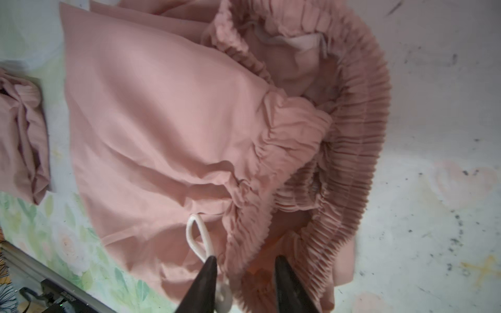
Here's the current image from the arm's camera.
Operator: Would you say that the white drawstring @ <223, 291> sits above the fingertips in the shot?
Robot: no
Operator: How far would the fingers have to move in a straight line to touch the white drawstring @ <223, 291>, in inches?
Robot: ~0.7 inches
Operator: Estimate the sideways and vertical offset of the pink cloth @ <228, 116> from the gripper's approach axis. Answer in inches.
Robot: 0.3 inches to the left and 2.6 inches up
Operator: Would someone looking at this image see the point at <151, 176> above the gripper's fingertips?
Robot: yes
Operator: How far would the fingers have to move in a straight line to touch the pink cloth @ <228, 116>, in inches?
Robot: ~3.1 inches
